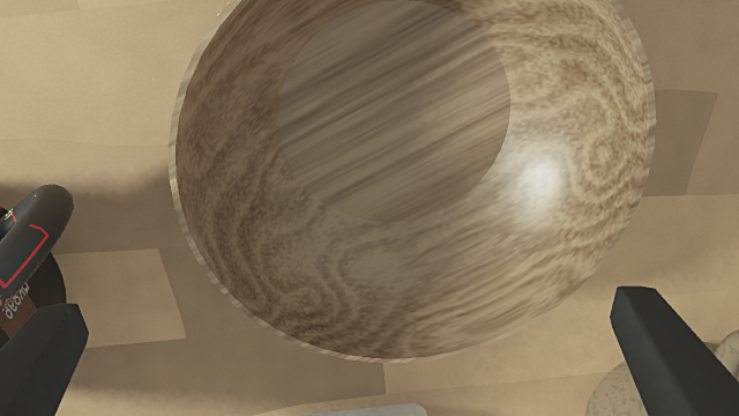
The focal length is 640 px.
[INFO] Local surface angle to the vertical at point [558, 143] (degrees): 45°
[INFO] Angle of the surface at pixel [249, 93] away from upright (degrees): 47°
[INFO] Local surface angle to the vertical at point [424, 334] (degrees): 8°
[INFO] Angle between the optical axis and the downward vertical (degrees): 29°
